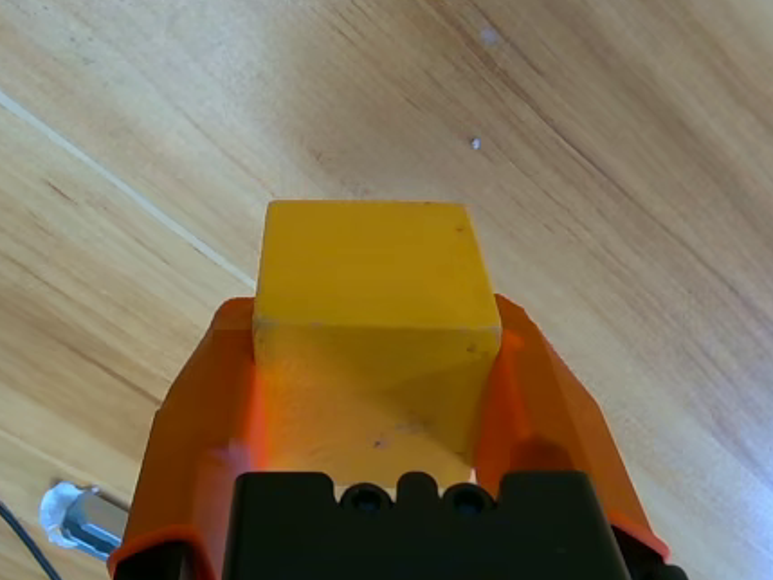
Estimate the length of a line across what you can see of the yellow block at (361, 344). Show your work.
True span ≈ 4.2 cm
Edges: (254, 344), (498, 344)
Span in the image = 498 − 254 = 244 px
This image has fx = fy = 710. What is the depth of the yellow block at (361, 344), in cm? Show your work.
Depth = focal length × true span ÷ span in the image = 710 × 4.2 ÷ 244 = 12.2 cm
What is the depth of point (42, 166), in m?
0.203
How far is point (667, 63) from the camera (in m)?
0.189
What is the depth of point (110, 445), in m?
0.260
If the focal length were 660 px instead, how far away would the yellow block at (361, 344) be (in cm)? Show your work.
Depth = focal length × true span ÷ span in the image = 660 × 4.2 ÷ 244 = 11.4 cm
